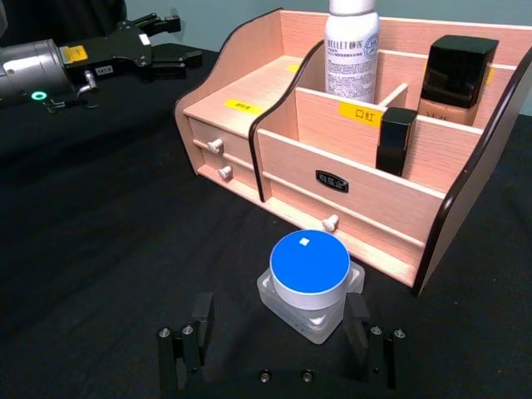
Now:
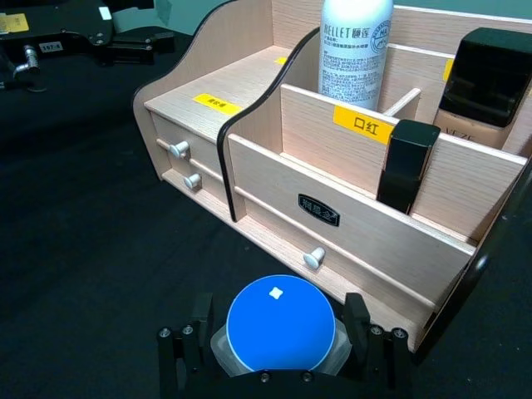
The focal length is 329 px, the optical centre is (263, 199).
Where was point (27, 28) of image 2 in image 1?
[86, 57]
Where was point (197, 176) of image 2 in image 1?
[229, 168]
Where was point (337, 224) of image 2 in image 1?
[346, 191]
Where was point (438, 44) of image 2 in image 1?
[420, 46]
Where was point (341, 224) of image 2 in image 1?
[349, 190]
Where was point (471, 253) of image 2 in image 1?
[443, 197]
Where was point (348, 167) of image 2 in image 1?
[353, 150]
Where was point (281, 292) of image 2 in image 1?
[308, 240]
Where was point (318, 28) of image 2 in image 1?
[323, 41]
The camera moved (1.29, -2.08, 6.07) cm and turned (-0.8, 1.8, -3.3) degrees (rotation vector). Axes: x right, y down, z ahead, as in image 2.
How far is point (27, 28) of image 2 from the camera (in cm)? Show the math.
Match in image 1: (86, 57)
Lens distortion: small
With the camera's turn undone = (86, 57) rotated by (0.8, -1.8, 3.3) degrees = (80, 38)
Shift in x = 80 - 27 = 53 px
Pixels from centre = 80 - 263 = -183 px
Depth = (focal length × move right - pixels from centre × move ahead) / shift = (329 × 1.29 - (-183) × 6.07) / 53 = (424.41 - (-1110.81)) / 53 = 1535.22 / 53 = 29.0 cm
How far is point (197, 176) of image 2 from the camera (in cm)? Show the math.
Match in image 1: (229, 168)
Lens distortion: small
With the camera's turn undone = (229, 168) rotated by (0.8, -1.8, 3.3) degrees = (220, 161)
Shift in x = 220 - 197 = 23 px
Pixels from centre = 220 - 263 = -43 px
Depth = (focal length × move right - pixels from centre × move ahead) / shift = (329 × 1.29 - (-43) × 6.07) / 23 = (424.41 - (-261.01)) / 23 = 685.42 / 23 = 29.8 cm
